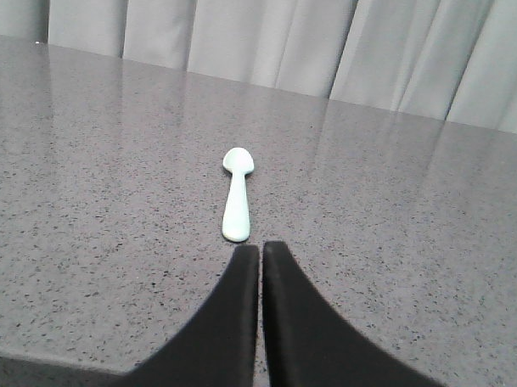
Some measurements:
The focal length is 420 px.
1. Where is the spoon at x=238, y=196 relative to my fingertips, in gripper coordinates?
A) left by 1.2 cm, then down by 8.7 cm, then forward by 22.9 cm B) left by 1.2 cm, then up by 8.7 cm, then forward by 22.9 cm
A
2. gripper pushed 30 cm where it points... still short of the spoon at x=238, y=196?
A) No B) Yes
A
